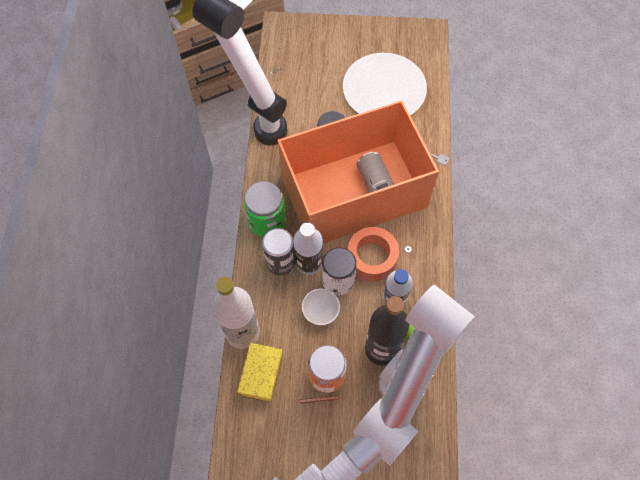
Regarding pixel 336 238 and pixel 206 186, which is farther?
pixel 206 186

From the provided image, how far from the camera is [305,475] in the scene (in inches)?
43.70

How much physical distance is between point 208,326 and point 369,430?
4.688 feet

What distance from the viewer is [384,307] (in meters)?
1.29

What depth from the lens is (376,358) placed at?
56.02 inches

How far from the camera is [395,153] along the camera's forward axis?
1679 mm

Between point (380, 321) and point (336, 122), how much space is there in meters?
0.49

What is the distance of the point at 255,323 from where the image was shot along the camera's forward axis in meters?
1.41

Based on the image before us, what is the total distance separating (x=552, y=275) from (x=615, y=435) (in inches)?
23.32

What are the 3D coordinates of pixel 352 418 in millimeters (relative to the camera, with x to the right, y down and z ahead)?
(68, 374, 1419)

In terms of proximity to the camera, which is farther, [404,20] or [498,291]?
[498,291]

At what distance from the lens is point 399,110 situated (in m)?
1.57

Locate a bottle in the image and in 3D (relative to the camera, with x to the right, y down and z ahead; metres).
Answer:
[386,332], at (0.125, 0.174, 1.277)

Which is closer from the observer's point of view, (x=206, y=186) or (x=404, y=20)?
(x=404, y=20)

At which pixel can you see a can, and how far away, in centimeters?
(279,251), 144.3 centimeters

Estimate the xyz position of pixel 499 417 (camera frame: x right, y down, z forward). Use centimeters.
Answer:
(61.2, 60.5, 231.1)

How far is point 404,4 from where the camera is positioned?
10.037ft

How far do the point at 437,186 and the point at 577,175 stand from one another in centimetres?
129.1

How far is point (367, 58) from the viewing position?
178.2 centimetres
